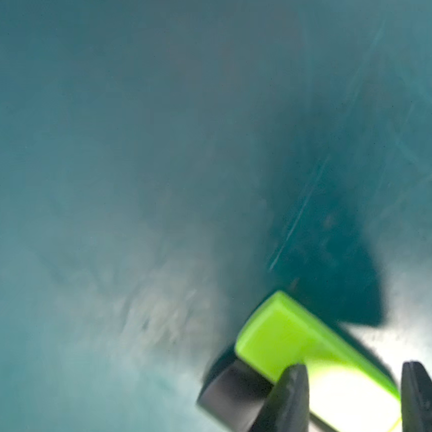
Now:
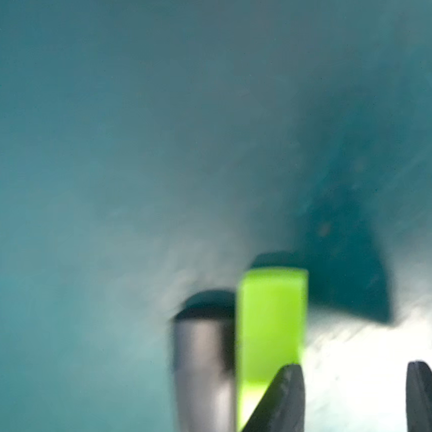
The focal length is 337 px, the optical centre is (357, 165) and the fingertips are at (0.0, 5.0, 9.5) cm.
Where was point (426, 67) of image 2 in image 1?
[391, 128]
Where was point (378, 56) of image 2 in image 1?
[346, 118]
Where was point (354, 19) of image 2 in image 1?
[322, 82]
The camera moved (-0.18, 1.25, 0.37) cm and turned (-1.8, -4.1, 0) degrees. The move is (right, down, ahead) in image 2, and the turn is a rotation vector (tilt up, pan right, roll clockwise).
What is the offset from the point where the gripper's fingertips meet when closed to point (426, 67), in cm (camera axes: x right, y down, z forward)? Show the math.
In image 1: (391, 128)
Lens distortion: small
Corrected for the turn = (391, 128) rotated by (1.8, 4.1, 0) degrees = (416, 117)
Disparity in y = 117 - 67 = 50 px
Pixels from centre = 117 - 165 = -48 px
Depth = (focal length × move down - pixels from centre × move ahead) / disparity = (337 × 1.25 - (-48) × 0.37) / 50 = (421.25 - (-17.76)) / 50 = 439.01 / 50 = 8.8 cm
Right of the camera ≈ 1.8 cm
Down from the camera ≈ -2.4 cm
Offset = (right, down, depth) - fingertips = (1.8, -2.4, 8.8) - (0.0, 5.0, 9.5) = (1.8, -7.4, -0.7) cm
If I closed now, would that point be between the fingertips? no
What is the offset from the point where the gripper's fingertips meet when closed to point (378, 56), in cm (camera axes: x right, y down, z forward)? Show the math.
In image 1: (346, 118)
Lens distortion: small
Corrected for the turn = (346, 118) rotated by (1.8, 4.1, 0) degrees = (370, 107)
Disparity in y = 107 - 56 = 51 px
Pixels from centre = 107 - 165 = -58 px
Depth = (focal length × move down - pixels from centre × move ahead) / disparity = (337 × 1.25 - (-58) × 0.37) / 51 = (421.25 - (-21.46)) / 51 = 442.71 / 51 = 8.7 cm
Right of the camera ≈ 0.5 cm
Down from the camera ≈ -2.6 cm
Offset = (right, down, depth) - fingertips = (0.5, -2.6, 8.7) - (0.0, 5.0, 9.5) = (0.5, -7.6, -0.8) cm
If I closed now, would that point be between the fingertips? no
